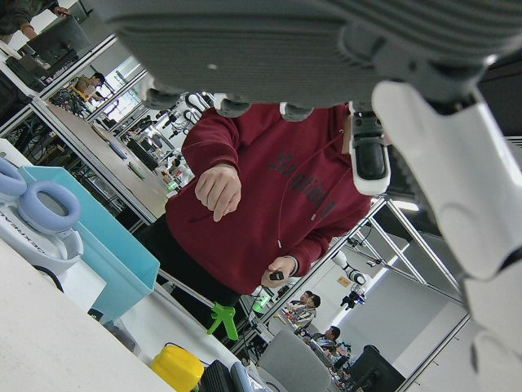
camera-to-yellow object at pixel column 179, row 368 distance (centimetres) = 67.7
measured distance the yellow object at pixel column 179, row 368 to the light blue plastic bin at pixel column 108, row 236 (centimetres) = 35.4
